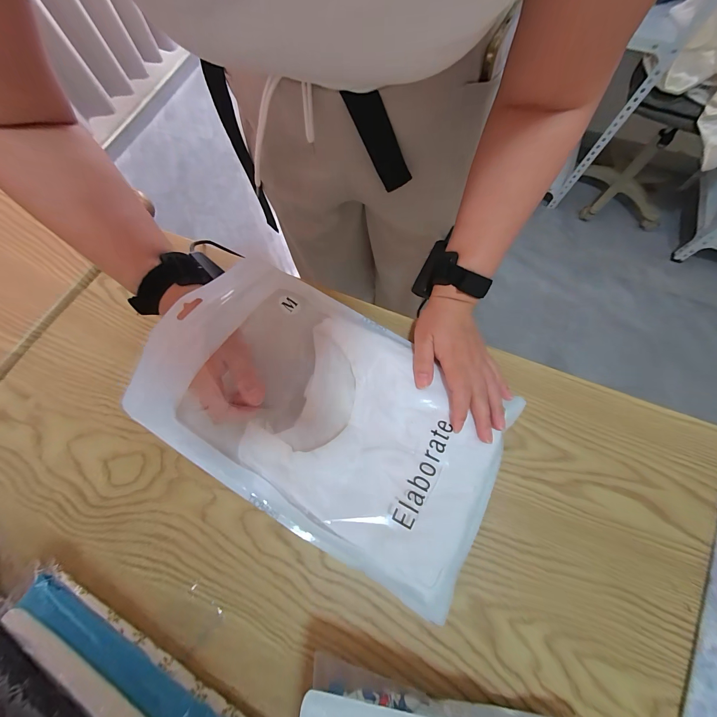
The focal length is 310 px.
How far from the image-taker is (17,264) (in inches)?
16.12

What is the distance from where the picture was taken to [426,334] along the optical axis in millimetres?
329

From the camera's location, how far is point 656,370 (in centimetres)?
119.5

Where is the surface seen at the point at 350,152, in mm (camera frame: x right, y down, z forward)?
(-10, -234, 348)

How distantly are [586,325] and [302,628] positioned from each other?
4.396ft

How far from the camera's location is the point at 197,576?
0.293 meters

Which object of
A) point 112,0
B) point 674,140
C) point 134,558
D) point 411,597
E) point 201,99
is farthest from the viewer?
point 201,99

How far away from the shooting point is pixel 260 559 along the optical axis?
0.977 feet

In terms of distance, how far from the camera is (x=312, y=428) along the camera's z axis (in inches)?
12.20

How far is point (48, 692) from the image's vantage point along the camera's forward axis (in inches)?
7.31

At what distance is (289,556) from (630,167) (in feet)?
5.848

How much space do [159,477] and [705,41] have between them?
161.7 centimetres

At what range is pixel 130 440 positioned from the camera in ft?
1.095

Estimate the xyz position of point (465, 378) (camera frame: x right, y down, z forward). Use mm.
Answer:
(108, 20, 311)

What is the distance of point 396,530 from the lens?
28.1cm

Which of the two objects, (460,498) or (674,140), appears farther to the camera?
(674,140)

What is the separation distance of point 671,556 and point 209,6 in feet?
1.866

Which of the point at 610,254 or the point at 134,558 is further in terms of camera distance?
the point at 610,254

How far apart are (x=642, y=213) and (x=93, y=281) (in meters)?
1.876

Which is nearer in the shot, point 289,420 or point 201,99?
point 289,420

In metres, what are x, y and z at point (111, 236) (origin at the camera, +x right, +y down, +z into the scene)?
(-0.213, -0.105, 0.264)

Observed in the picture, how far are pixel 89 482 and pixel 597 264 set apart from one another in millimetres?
1691

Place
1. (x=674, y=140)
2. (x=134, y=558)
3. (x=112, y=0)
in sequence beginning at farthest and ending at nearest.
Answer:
(x=112, y=0)
(x=674, y=140)
(x=134, y=558)
